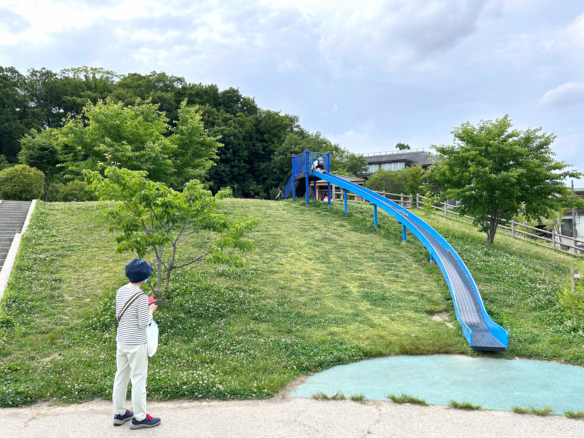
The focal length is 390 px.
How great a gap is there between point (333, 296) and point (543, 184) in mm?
11898

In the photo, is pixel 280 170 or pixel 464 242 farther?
pixel 280 170

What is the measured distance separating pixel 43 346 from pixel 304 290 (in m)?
6.29

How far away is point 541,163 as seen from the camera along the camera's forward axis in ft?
55.3

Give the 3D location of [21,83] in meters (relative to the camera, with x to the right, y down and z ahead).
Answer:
(-33.27, -16.62, 48.25)

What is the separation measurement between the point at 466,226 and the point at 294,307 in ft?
53.2

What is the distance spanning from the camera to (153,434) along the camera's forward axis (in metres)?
4.50

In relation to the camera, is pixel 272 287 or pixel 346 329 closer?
pixel 346 329

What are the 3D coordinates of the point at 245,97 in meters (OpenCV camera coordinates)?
(-6.86, -17.76, 57.38)

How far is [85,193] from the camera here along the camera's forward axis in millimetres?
29109

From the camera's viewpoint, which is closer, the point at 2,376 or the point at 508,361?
the point at 2,376

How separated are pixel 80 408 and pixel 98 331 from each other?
9.28 ft

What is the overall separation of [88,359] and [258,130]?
49.0 meters

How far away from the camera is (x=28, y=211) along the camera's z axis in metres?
16.9

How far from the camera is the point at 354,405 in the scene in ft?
17.7

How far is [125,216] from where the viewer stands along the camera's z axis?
337 inches

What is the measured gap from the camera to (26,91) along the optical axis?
48.8m

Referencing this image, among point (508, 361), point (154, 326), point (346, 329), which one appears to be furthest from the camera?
point (346, 329)

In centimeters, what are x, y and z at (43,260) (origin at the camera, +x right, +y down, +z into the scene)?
(-752, 125, 1187)

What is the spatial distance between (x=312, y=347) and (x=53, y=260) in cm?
887

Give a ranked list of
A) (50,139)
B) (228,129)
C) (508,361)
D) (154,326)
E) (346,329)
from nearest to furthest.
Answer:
(154,326) < (508,361) < (346,329) < (50,139) < (228,129)

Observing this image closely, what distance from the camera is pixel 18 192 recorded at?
21500 millimetres

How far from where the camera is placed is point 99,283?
10711mm
